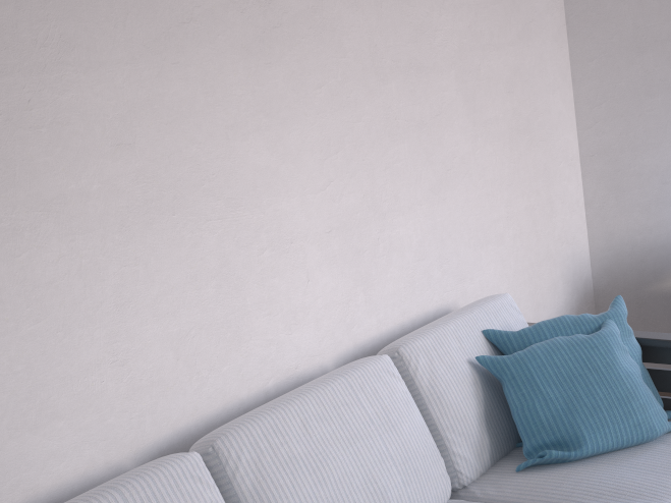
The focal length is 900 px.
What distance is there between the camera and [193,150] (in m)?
1.99

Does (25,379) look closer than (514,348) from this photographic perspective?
Yes

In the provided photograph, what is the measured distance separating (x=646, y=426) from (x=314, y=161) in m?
1.08

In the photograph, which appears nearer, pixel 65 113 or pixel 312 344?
pixel 65 113

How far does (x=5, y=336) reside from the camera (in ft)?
5.22

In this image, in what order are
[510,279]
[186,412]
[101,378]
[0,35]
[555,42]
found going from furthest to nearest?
1. [555,42]
2. [510,279]
3. [186,412]
4. [101,378]
5. [0,35]

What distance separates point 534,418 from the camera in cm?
230

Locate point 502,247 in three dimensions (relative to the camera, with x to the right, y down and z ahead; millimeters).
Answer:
(573, -11, 3132)

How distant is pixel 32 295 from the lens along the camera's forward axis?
164 cm

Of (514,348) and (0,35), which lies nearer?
(0,35)

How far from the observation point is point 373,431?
80.4 inches

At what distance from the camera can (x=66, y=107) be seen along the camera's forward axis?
1.72m

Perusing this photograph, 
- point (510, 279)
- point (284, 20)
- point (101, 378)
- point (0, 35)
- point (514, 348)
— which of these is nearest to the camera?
point (0, 35)

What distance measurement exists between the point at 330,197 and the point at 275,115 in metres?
0.28

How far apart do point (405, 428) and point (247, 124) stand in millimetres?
806

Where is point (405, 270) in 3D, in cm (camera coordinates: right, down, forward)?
(20, 6, 264)

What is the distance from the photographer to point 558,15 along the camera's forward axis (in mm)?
3568

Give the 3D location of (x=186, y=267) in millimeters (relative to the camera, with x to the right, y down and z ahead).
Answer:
(-323, 34, 1952)

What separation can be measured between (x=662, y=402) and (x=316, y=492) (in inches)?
45.4

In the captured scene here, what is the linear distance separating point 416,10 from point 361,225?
2.36 feet

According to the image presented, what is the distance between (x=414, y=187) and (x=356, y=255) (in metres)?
0.36

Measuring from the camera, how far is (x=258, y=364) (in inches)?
83.5

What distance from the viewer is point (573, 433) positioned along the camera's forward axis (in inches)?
89.0
